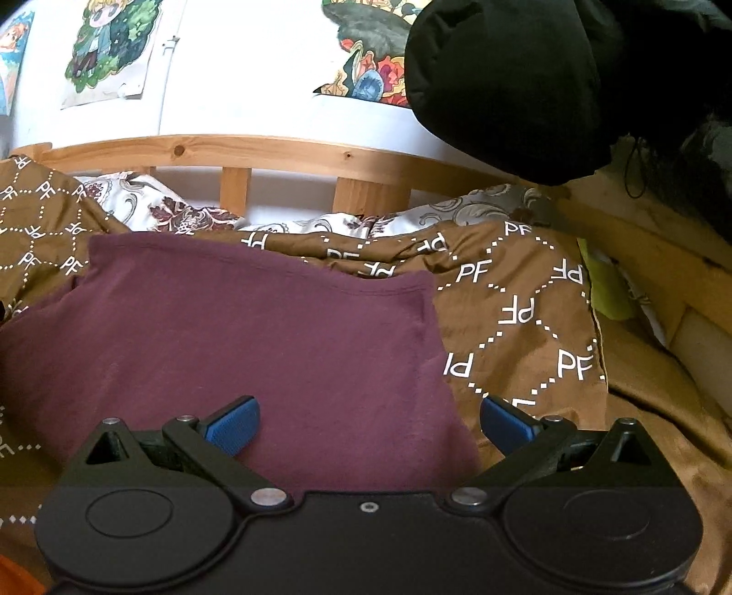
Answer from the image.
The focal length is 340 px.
- Which lies at a shorter distance from the camera: the surface at column 333, row 74 or the surface at column 653, row 264?
- The surface at column 653, row 264.
- Looking at this photo, what's the depth of the surface at column 354, row 429 in centimeters? Round it.
- 21 centimetres.
- The surface at column 538, row 283: how much farther than the surface at column 597, row 394 in centimeters? Round it.
- 10 centimetres.
